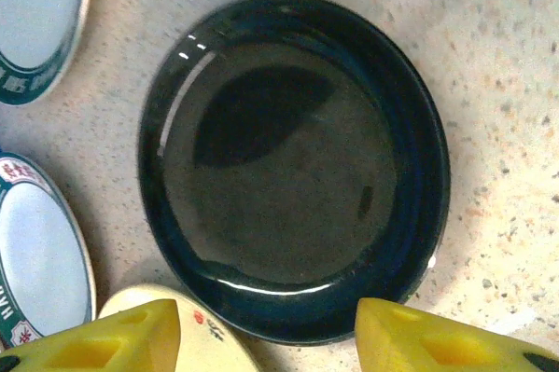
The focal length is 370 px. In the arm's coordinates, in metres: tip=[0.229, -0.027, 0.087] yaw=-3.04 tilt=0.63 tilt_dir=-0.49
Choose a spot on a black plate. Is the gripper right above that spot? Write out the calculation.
Black plate: at (293, 164)
Spot straight below the gripper: (352, 245)
Error right in the image ≈ -0.028 m
Error up in the image ≈ 0.033 m
Image right, in the arm's axes = (cos(yaw), sin(yaw)) = (cos(-3.04), sin(-3.04)) = (-0.995, -0.101)
Image up, in the arm's axes = (-sin(yaw), cos(yaw)) = (0.101, -0.995)
Move = error right * image right + error up * image up = -0.028 * (-0.995, -0.101) + 0.033 * (0.101, -0.995) = (0.031, -0.030) m
Target = tip + move = (0.229, -0.027) + (0.031, -0.030) = (0.260, -0.057) m
Distance to move = sqrt(0.031^2 + (-0.030)^2) = 0.043 m
Lined up (within 0.02 m)? 0.043 >= 0.02, so no
